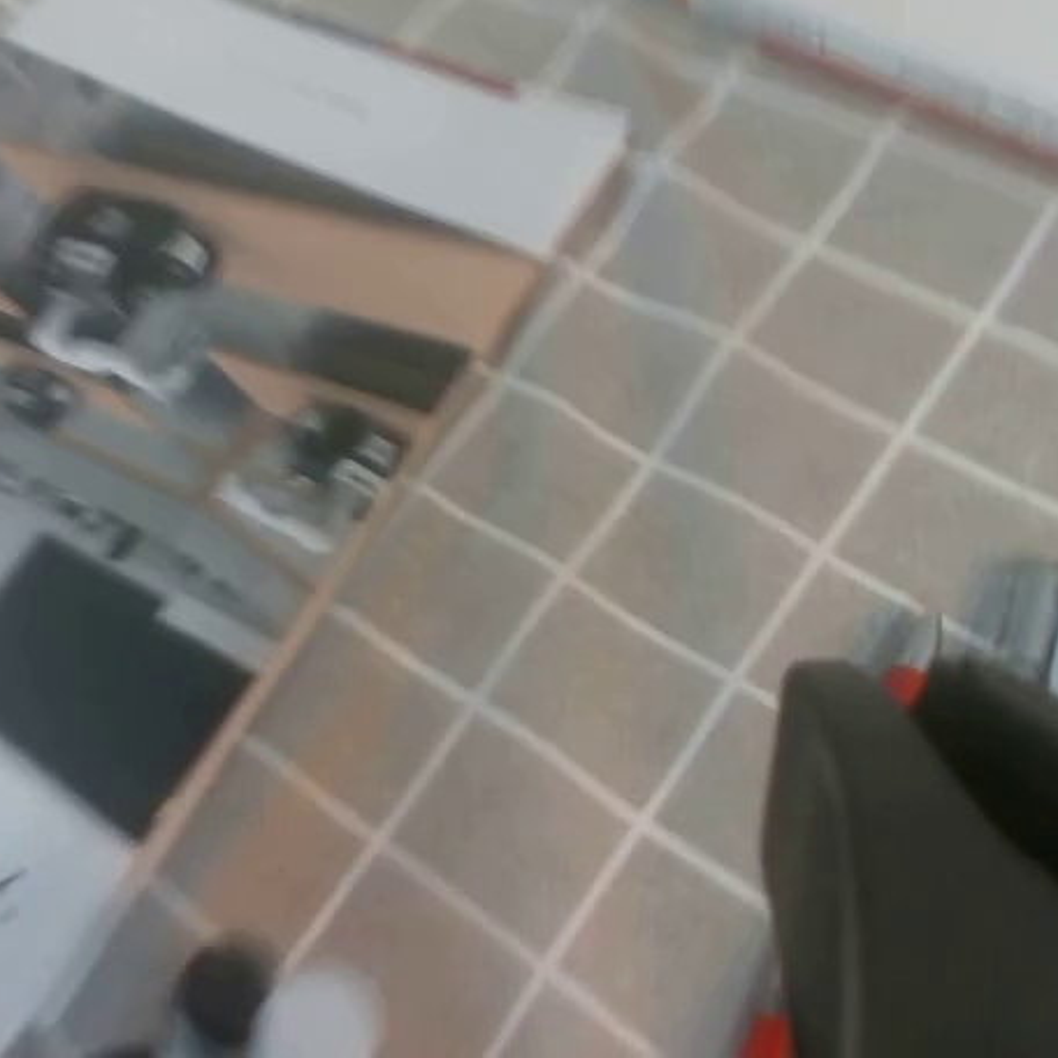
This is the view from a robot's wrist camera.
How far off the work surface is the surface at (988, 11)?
29 mm.
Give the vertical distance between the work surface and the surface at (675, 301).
0 mm.
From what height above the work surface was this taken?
320 mm.
